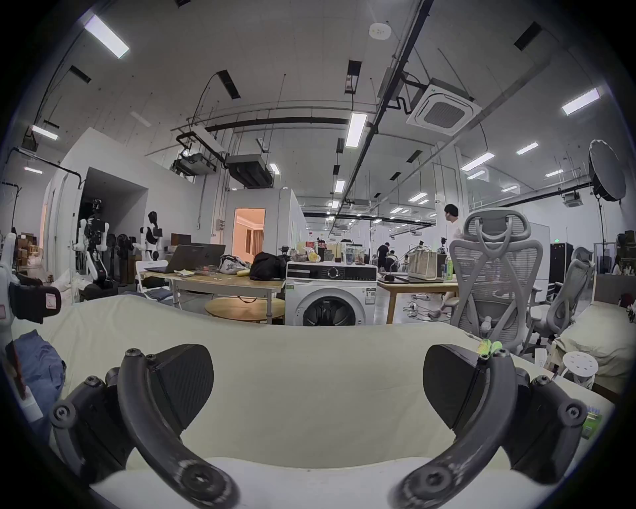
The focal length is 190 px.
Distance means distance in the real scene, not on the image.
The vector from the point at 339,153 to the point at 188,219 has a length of 19.7 ft.
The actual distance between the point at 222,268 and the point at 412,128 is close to 21.8 ft.
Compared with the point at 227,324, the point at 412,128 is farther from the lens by 13.0 ft.
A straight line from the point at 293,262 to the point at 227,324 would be 1.9 ft long.
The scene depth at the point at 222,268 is 4.0 ft.
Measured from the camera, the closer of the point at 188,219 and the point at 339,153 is the point at 188,219.
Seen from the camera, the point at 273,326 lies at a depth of 2.7 ft.
